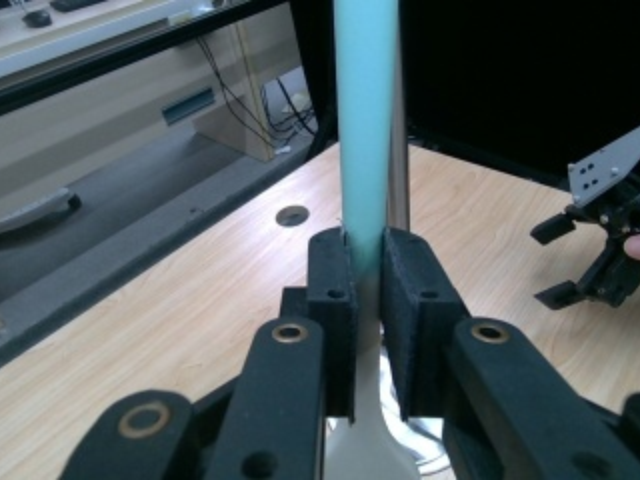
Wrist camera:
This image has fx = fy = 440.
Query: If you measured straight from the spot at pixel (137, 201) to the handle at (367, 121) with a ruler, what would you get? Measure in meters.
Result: Approximately 1.889 m.
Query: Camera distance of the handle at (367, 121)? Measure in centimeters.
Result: Approximately 8.3 cm.
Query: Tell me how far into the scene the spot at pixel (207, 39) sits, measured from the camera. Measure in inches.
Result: Approximately 57.8 in.
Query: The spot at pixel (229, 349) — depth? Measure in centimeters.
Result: Approximately 47.0 cm.
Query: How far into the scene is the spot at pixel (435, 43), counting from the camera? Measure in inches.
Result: Approximately 39.6 in.
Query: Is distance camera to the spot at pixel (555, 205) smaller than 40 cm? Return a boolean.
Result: False
